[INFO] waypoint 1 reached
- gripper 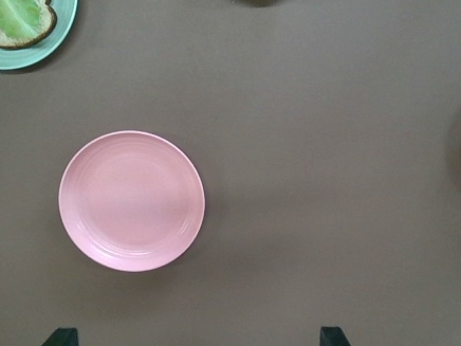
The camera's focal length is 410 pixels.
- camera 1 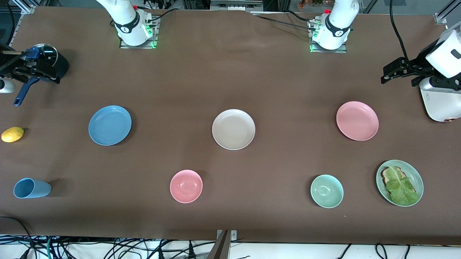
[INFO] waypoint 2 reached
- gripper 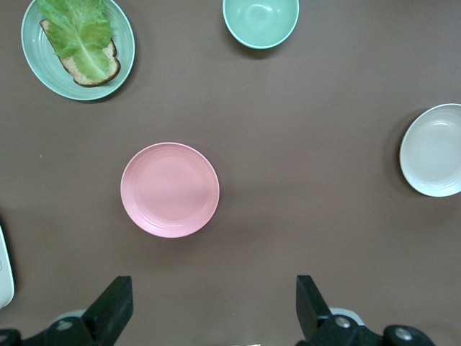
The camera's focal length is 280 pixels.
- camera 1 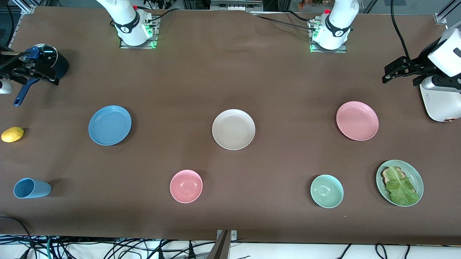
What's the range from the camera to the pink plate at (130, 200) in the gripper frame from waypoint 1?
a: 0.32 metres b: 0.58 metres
b: 0.58 metres
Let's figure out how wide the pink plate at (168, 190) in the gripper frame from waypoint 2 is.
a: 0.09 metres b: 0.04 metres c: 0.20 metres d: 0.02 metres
c: 0.20 metres
